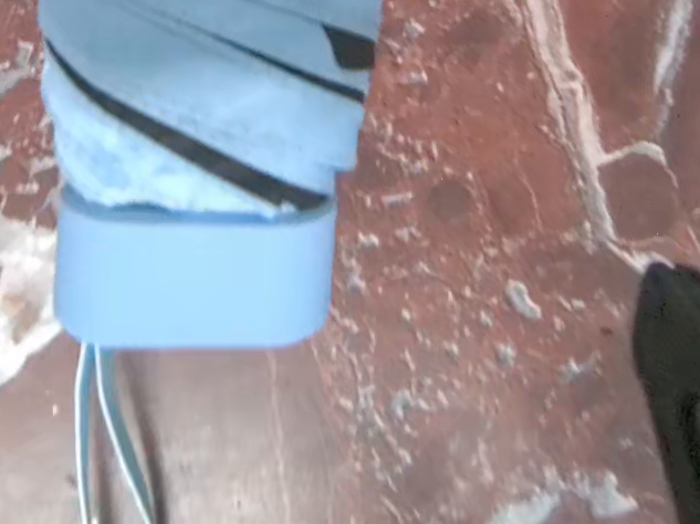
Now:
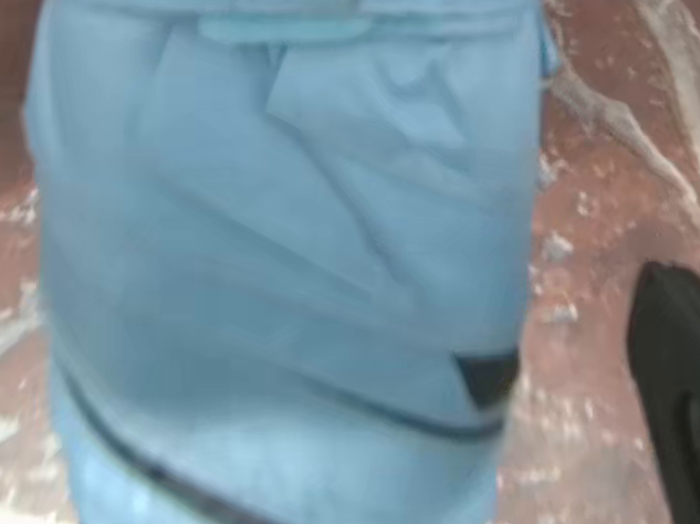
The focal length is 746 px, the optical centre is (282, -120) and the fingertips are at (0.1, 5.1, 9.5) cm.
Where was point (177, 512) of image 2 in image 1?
[136, 140]
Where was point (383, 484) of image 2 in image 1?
[277, 116]
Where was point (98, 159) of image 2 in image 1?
out of view
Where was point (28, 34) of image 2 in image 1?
out of view
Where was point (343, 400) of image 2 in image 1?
[252, 56]
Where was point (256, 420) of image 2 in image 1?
[192, 69]
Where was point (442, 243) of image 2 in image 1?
out of view
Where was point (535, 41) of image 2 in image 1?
out of view
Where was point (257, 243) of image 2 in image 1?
out of view
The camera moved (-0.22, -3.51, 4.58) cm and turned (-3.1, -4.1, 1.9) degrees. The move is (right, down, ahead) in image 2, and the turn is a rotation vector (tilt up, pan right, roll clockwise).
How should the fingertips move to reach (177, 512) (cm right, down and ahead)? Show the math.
Same point in image 1: (136, 140)
Lens distortion: small
Corrected for the turn = (136, 140) rotated by (3.1, 4.1, -1.9) degrees = (201, 97)
Shift in y = 97 - 512 = -415 px
Pixels from centre = 97 - (-120) = 217 px
Depth = (focal length × move down - pixels from centre × move ahead) / shift = (746 × (-3.51) - 217 × 4.58) / (-415) = (-2618.46 - 993.86) / (-415) = -3612.32 / (-415) = 8.7 cm
Right of the camera ≈ -1.2 cm
Down from the camera ≈ 6.9 cm
Offset = (right, down, depth) - fingertips = (-1.2, 6.9, 8.7) - (0.1, 5.1, 9.5) = (-1.3, 1.8, -0.8) cm
If I closed now, would that point be between the fingertips? maybe
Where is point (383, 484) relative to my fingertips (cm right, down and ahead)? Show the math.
Same point in image 1: (277, 116)
Lens distortion: small
Corrected for the turn = (277, 116) rotated by (3.1, 4.1, -1.9) degrees = (337, 72)
Shift in y = 72 - 484 = -412 px
Pixels from centre = 72 - (-120) = 192 px
Depth = (focal length × move down - pixels from centre × move ahead) / shift = (746 × (-3.51) - 192 × 4.58) / (-412) = (-2618.46 - 879.36) / (-412) = -3497.82 / (-412) = 8.5 cm
Right of the camera ≈ 1.2 cm
Down from the camera ≈ 6.4 cm
Offset = (right, down, depth) - fingertips = (1.2, 6.4, 8.5) - (0.1, 5.1, 9.5) = (1.1, 1.3, -1.0) cm
If I closed now, would that point be between the fingertips? yes
